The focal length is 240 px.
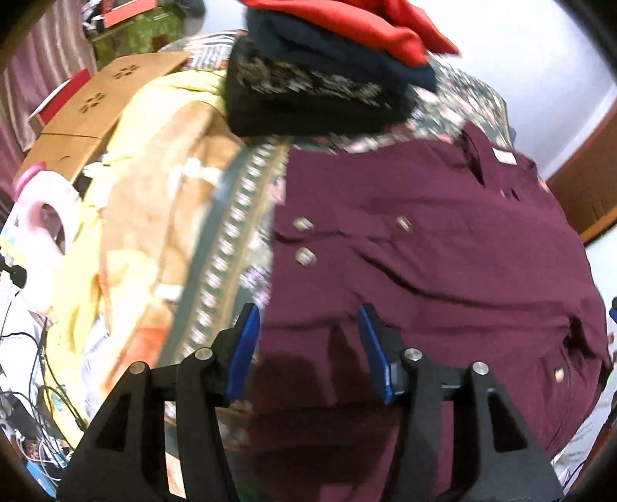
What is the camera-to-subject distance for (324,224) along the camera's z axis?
0.20m

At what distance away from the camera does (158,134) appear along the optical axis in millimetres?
206

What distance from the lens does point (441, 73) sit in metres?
0.47

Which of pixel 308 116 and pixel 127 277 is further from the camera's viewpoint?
pixel 308 116

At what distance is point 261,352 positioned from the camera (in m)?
0.15

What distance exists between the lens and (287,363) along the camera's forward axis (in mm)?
143

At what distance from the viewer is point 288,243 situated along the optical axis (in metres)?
0.20

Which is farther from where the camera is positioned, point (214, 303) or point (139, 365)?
point (214, 303)

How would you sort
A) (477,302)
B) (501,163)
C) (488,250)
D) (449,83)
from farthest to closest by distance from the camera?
(449,83), (501,163), (488,250), (477,302)

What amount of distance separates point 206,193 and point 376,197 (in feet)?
0.57

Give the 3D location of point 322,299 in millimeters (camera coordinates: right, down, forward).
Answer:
(10, 35, 163)

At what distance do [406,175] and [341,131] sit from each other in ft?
0.45

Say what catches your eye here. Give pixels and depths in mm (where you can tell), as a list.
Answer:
- large maroon button shirt [431, 247]: 175 mm
- floral bedspread [239, 216]: 236 mm
- cardboard box [96, 104]

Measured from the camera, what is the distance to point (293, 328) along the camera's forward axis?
15.5cm

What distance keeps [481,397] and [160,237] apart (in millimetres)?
255

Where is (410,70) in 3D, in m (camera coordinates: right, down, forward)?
(0.119, -0.209, 0.198)

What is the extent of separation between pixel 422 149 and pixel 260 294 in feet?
0.81

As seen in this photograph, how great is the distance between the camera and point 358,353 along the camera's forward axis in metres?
0.14
